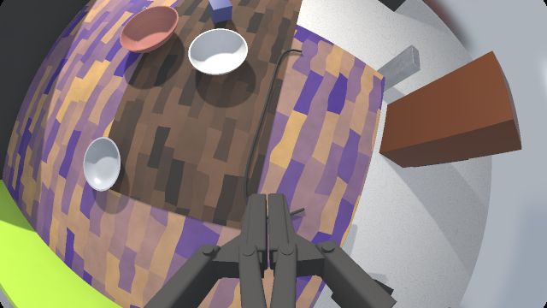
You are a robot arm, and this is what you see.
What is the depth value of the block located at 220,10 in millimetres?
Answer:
That's 311 mm.
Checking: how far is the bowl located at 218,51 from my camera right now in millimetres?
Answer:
Maybe 329 mm.
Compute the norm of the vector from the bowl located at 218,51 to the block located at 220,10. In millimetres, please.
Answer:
They're about 97 mm apart.
